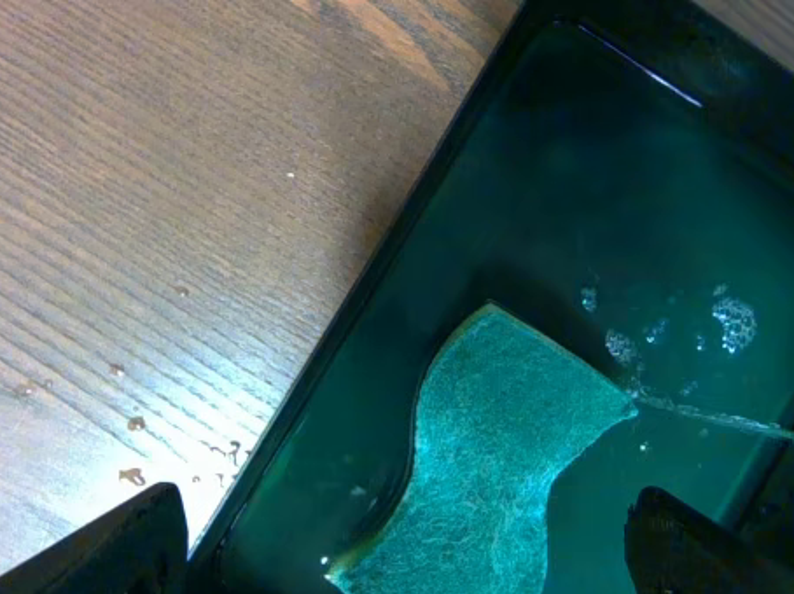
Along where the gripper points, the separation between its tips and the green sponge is 9.4 centimeters.
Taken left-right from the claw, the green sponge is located 3.9 centimeters right.
